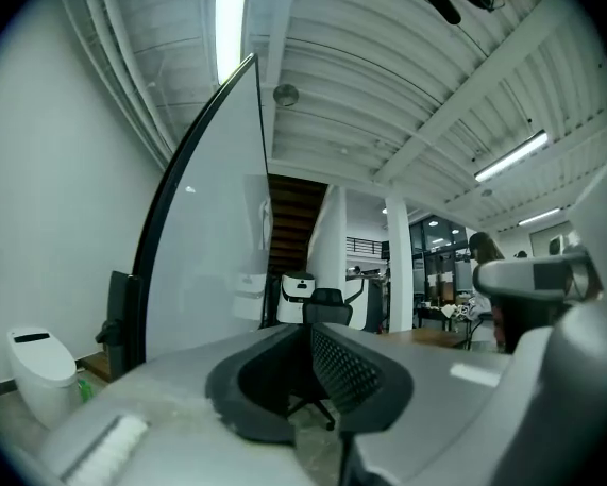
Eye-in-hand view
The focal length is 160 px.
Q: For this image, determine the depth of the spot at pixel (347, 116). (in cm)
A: I'd say 142.1 centimetres.
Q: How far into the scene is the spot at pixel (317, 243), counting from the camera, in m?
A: That's 2.851 metres.
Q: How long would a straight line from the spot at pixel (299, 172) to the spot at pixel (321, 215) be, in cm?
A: My estimate is 94.0 centimetres.
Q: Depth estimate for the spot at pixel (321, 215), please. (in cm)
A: 277.1 centimetres from the camera.
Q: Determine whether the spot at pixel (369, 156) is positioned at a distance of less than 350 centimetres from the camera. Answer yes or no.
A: Yes
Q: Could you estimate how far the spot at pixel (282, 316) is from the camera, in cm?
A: Roughly 229.3 centimetres.
